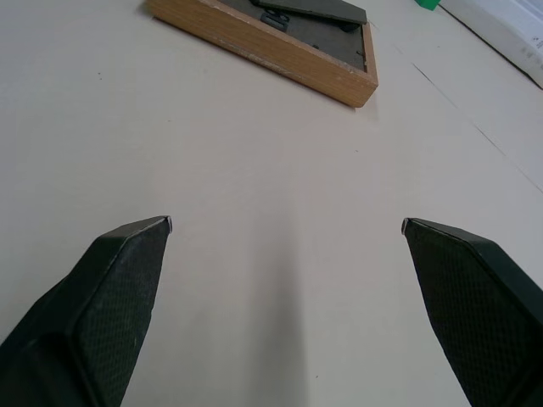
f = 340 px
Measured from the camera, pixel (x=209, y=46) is 22.3 cm away.
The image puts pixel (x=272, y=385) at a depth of 11.9 cm.
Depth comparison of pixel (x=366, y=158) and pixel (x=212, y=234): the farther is pixel (x=366, y=158).
